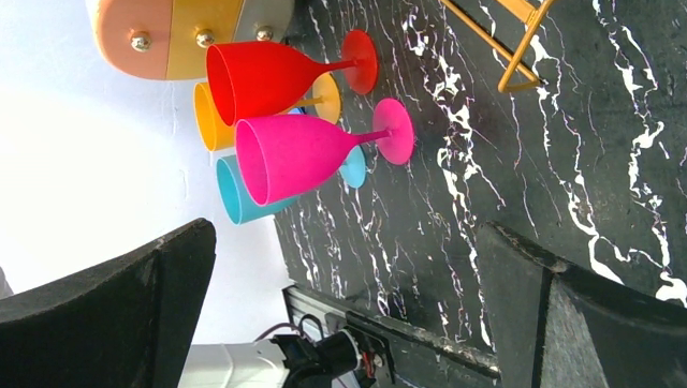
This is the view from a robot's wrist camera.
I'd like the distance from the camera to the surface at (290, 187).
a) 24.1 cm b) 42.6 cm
b

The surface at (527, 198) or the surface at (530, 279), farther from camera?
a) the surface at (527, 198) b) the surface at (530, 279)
a

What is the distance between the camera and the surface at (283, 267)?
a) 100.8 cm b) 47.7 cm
a

